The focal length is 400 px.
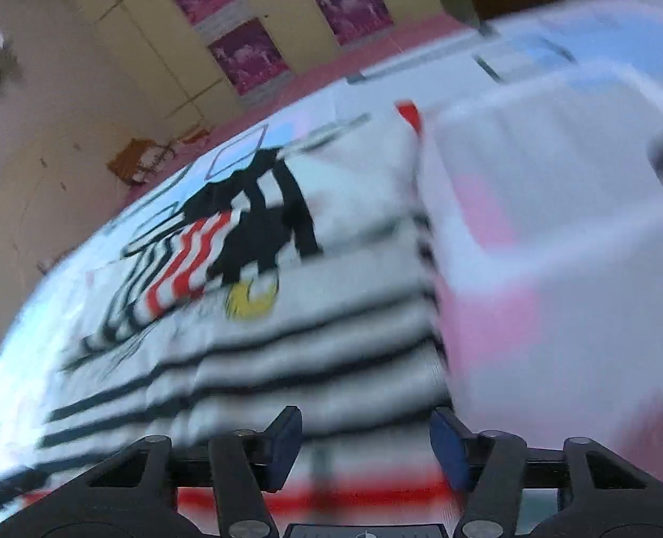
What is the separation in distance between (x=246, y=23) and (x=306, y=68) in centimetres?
53.1

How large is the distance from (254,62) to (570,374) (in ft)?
9.09

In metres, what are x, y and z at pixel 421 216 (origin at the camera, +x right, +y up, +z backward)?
(0.062, 0.037, -0.271)

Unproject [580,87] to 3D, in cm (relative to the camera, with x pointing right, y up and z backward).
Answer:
(23.7, 19.0, -30.5)

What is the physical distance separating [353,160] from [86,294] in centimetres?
47.8

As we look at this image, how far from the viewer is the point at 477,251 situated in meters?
0.23

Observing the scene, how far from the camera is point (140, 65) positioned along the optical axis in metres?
2.30

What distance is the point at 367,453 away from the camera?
166 mm

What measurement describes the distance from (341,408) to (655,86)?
1.311 ft

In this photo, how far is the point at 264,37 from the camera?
230.0cm

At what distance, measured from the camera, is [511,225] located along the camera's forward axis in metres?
0.23

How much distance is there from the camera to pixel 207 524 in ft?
0.56

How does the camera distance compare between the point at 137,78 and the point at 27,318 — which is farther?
the point at 137,78

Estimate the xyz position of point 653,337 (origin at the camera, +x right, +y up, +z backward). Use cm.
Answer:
(14.3, -2.6, -13.2)

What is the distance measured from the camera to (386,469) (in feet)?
0.51

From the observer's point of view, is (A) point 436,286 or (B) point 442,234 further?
(B) point 442,234

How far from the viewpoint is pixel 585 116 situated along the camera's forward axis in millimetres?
270

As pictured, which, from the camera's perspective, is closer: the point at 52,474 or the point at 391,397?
the point at 391,397

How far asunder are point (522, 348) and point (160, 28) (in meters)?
2.91

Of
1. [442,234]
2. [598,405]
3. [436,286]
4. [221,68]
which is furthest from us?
[221,68]

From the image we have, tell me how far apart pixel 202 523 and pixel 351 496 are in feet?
0.29

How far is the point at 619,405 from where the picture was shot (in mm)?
124

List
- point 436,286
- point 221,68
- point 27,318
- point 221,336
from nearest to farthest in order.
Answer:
point 436,286 → point 221,336 → point 27,318 → point 221,68
